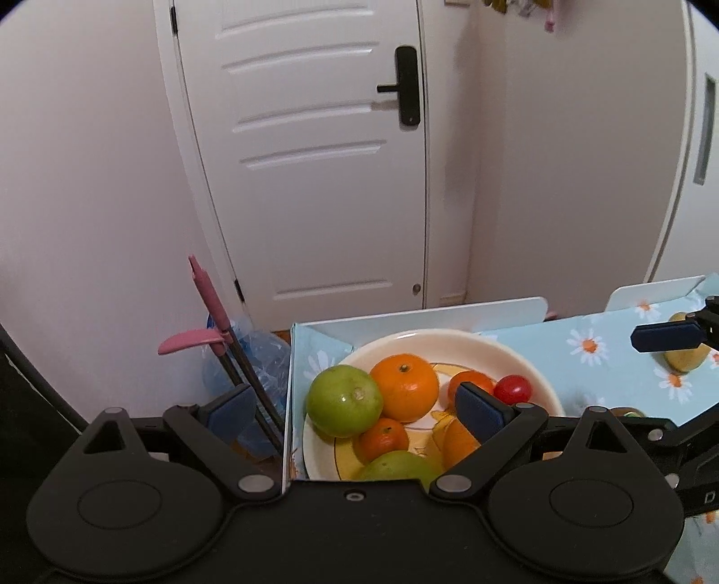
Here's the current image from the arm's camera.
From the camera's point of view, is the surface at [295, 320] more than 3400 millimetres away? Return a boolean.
false
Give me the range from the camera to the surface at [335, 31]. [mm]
748 millimetres from the camera.
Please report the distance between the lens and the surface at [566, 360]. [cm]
It's about 30 centimetres away.
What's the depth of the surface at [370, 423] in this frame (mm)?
I'd estimate 220 millimetres.
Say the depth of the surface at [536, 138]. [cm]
Estimated at 67 centimetres.
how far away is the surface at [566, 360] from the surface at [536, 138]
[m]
0.65 metres or so.
